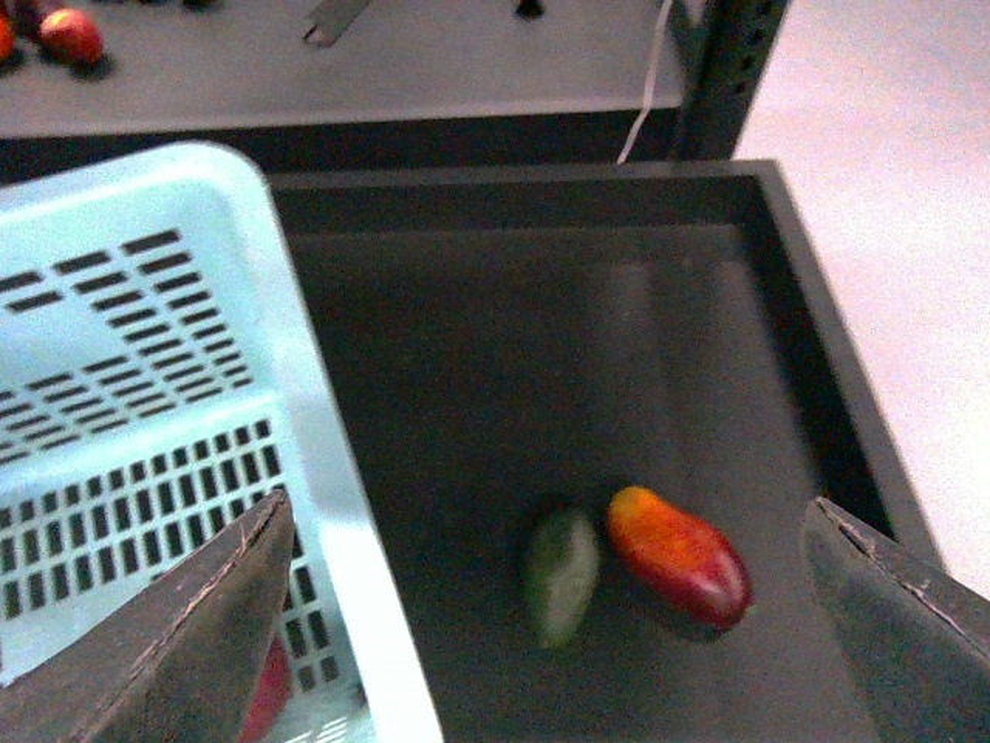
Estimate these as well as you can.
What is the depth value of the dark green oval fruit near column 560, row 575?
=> Estimated at 45 centimeters.
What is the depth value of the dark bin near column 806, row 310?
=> Estimated at 56 centimeters.
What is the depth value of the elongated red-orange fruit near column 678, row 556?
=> Estimated at 45 centimeters.
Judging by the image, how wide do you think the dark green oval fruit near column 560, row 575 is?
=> Looks like 6 centimeters.
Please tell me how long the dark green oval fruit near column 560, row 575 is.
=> Best guess, 10 centimeters.
